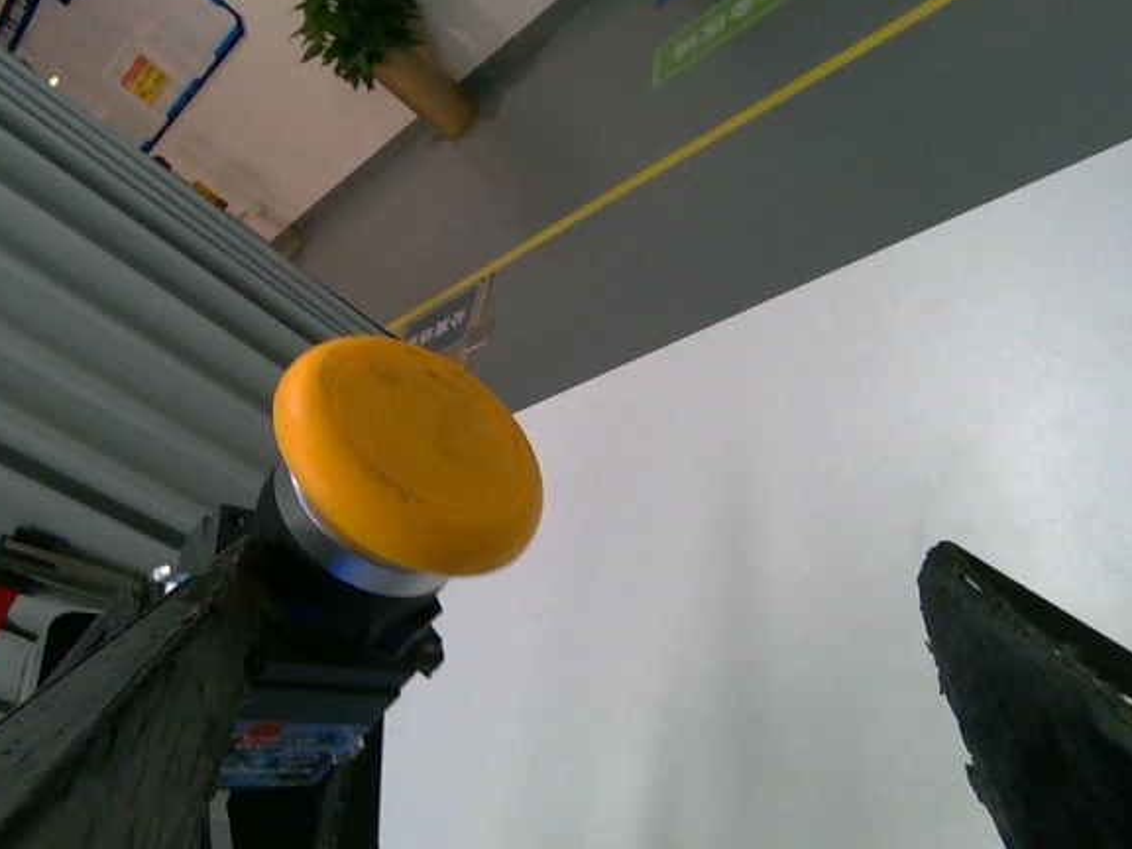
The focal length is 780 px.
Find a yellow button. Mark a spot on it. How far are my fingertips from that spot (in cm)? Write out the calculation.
Where the fingertips would meet: pixel (573, 561), depth: about 10.0 cm
Yellow button: pixel (403, 451), depth: about 9.1 cm
Ahead = object depth - fingertip depth = 9.1 - 10.0 = -0.9 cm
Right of the fingertips: about -2.1 cm
Down from the fingertips: about -1.5 cm
Straight-line distance = sqrt(ahead^2 + right^2 + down^2) = sqrt((-0.9)^2 + (-2.1)^2 + (-1.5)^2) = 2.7 cm
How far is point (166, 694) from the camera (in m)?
0.075
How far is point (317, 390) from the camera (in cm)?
9.0
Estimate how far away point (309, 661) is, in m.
0.112
